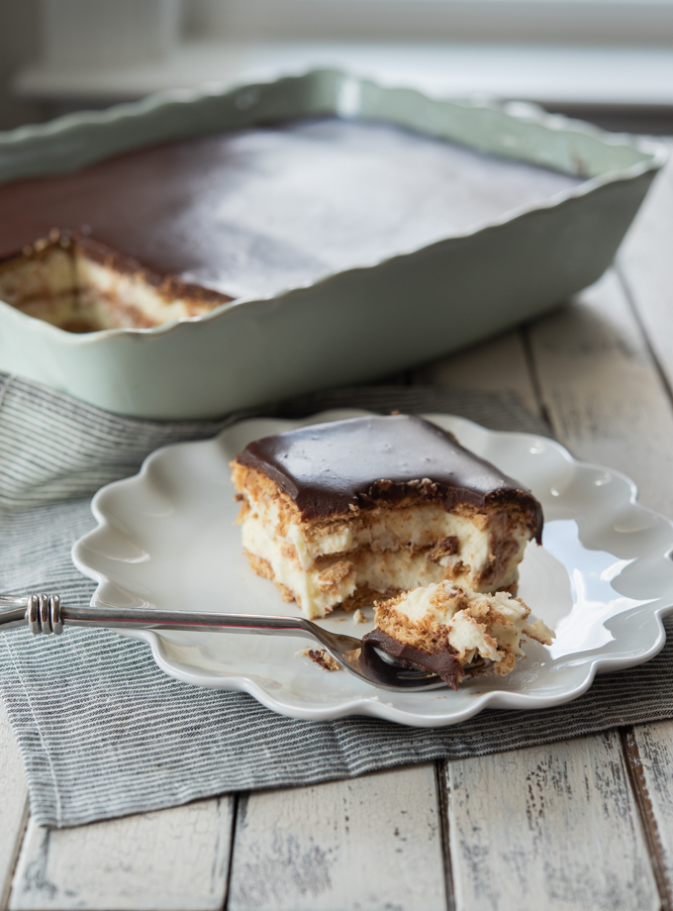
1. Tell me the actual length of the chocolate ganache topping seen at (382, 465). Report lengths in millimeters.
92 mm
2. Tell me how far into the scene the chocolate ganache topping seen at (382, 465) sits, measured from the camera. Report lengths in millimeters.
445 mm
